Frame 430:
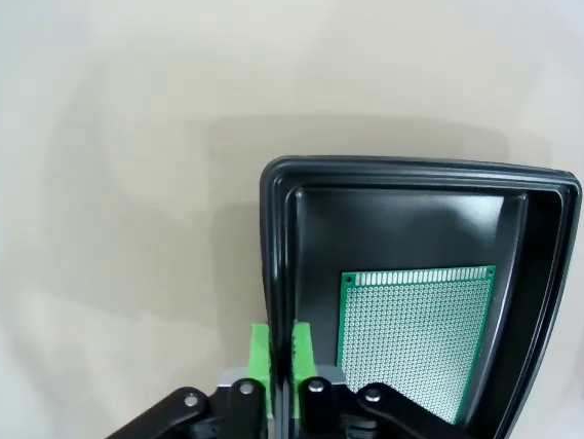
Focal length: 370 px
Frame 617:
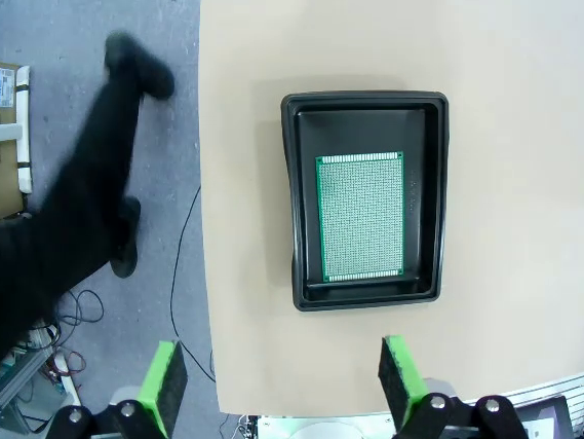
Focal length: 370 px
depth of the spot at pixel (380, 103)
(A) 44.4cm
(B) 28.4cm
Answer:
B
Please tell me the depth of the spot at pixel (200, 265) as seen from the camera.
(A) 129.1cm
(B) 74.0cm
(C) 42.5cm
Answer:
A
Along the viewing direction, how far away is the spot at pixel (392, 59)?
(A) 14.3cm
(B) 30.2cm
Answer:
B
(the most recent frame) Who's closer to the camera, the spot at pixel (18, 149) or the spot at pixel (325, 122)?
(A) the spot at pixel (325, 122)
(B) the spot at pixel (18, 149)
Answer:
A
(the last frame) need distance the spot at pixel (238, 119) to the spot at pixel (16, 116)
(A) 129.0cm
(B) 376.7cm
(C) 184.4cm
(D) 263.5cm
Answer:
A
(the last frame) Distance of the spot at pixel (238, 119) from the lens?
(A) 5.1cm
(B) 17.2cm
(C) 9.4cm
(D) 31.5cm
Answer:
D
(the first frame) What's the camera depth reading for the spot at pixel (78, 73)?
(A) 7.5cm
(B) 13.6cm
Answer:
B
